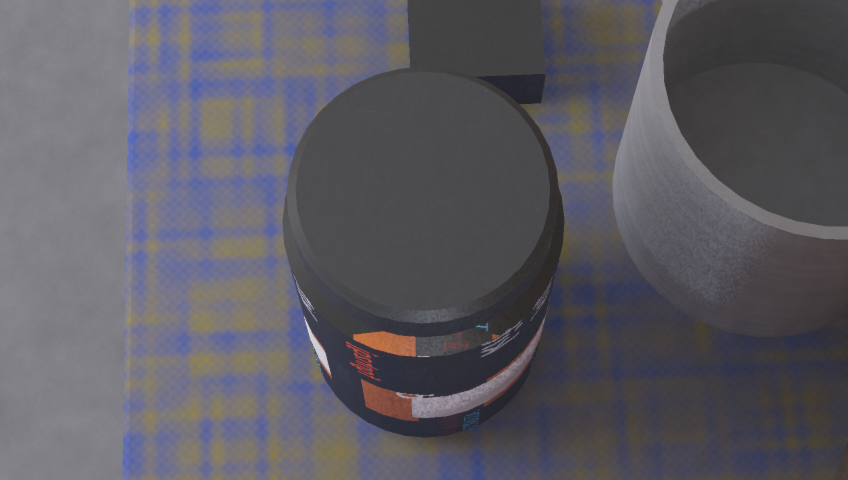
[request] I'd like the distance from the camera to the jar at pixel 424,247.
[reply] about 33.0 cm
[request] Okay, how far behind the point at 426,78 does the point at 594,39 sit?
[reply] about 12.5 cm
[request] How far are the jar at pixel 424,247 and the point at 432,426 from each other?
[reply] about 9.3 cm
[request] Depth comparison between the point at 432,426 and the point at 354,149: which is farther?
[reply] the point at 432,426
[request] i need the depth for the point at 352,29
[reply] about 46.7 cm
[request] camera to the point at 718,172 distance pls
[reply] about 44.8 cm
[request] how far away is the point at 579,106 from the camera in this shot
[reply] about 45.9 cm
